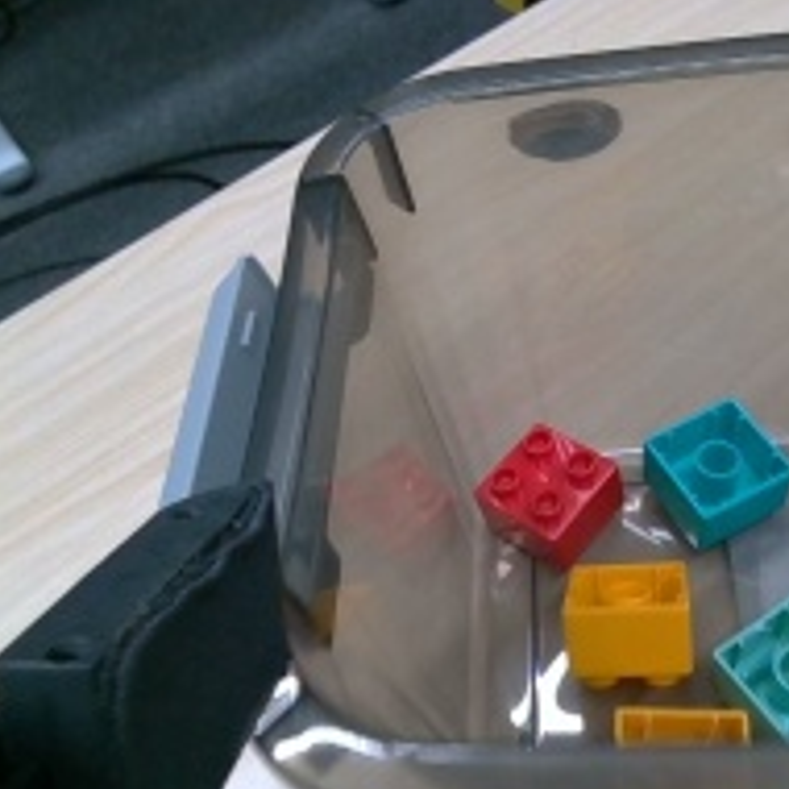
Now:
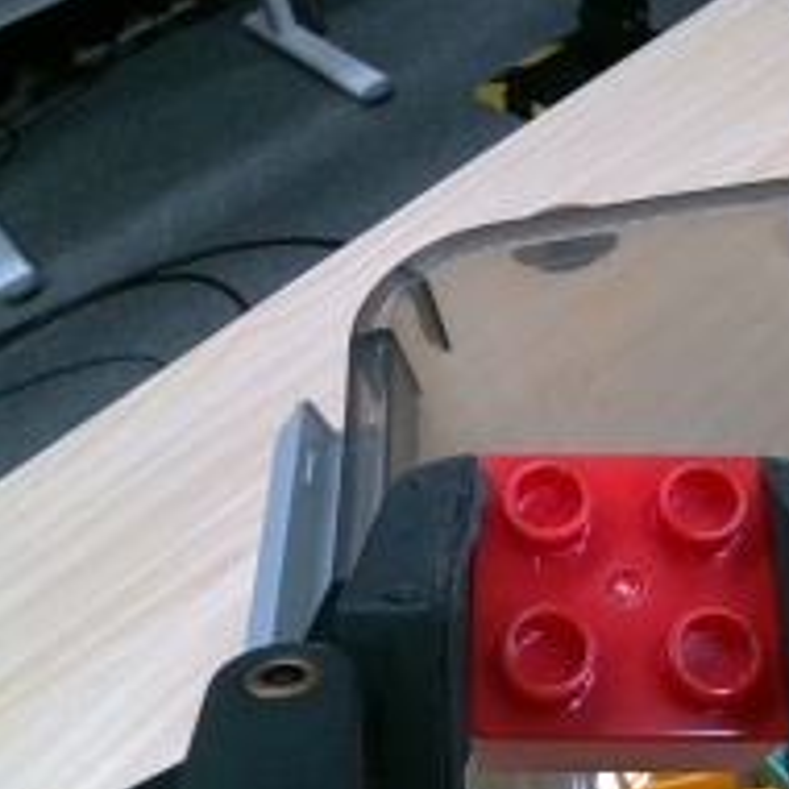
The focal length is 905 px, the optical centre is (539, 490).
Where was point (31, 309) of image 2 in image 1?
[24, 201]
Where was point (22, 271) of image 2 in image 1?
[16, 161]
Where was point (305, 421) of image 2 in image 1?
[245, 277]
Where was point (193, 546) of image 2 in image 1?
[148, 429]
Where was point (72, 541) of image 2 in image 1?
[23, 419]
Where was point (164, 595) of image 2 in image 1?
[114, 479]
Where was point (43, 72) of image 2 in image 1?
out of view
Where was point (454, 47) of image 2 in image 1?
out of view
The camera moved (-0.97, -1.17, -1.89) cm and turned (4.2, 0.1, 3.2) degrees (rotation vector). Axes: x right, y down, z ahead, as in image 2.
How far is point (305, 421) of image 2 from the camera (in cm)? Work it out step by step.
In image 1: (245, 277)
Lens distortion: small
Without the rotation = (245, 277) rotated by (-4.2, -0.1, -3.2) degrees = (238, 362)
Parallax in x = 238 - 305 = -67 px
Pixels from centre = 238 - 539 = -301 px
Depth = (focal length × move right - pixels from centre × move ahead) / parallax = (905 × (-0.97) - (-301) × (-1.89)) / (-67) = (-877.85 - 568.89) / (-67) = -1446.74 / (-67) = 21.6 cm
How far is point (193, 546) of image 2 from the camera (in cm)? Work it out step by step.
In image 1: (148, 429)
Lens distortion: small
Without the rotation = (148, 429) rotated by (-4.2, -0.1, -3.2) degrees = (146, 517)
Parallax in x = 146 - 193 = -47 px
Pixels from centre = 146 - 539 = -393 px
Depth = (focal length × move right - pixels from centre × move ahead) / parallax = (905 × (-0.97) - (-393) × (-1.89)) / (-47) = (-877.85 - 742.77) / (-47) = -1620.62 / (-47) = 34.5 cm
